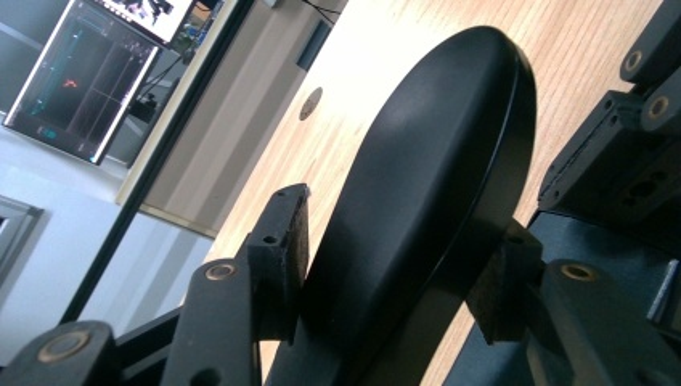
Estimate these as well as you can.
Say which is nearer to the lens: pixel (20, 309) or pixel (651, 187).
pixel (651, 187)
Please tell me the depth of pixel (551, 127) as seen from the camera. Answer in cm. Round it.
17
Work out how far pixel (548, 58) is from the camera's viewpoint. Answer in cm. Round it.
18
Is pixel (375, 354) more distant from the camera than 5 cm?
Yes
Guess how far pixel (44, 81) is from the lens. Answer in cm. Round it.
150
